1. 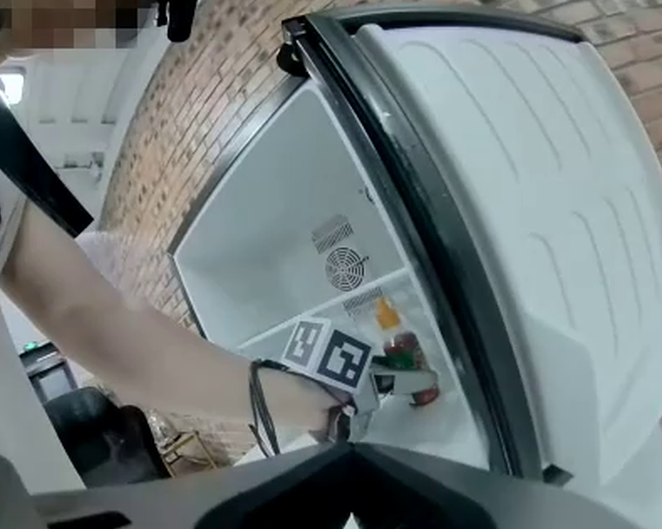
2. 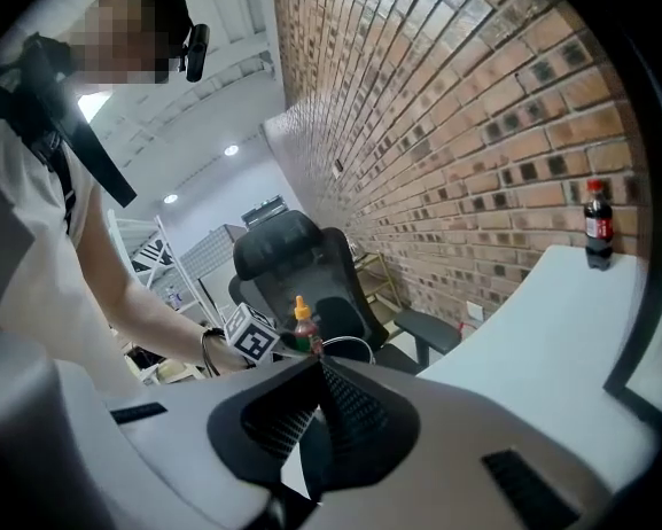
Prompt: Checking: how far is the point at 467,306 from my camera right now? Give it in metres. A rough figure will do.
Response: approximately 0.69m

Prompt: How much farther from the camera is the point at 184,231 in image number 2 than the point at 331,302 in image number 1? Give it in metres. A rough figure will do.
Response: 3.35m

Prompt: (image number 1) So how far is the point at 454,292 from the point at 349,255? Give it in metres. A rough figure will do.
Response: approximately 0.32m

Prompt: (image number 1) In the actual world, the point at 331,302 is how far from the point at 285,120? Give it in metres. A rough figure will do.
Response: approximately 0.21m

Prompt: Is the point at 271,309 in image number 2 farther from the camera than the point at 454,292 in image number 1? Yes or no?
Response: yes

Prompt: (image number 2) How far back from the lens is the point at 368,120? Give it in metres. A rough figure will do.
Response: approximately 0.66m

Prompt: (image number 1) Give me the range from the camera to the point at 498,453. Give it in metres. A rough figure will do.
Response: approximately 0.13m

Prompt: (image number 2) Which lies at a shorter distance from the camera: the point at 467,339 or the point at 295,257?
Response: the point at 467,339

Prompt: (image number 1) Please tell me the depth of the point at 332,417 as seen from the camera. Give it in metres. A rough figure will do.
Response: approximately 0.26m

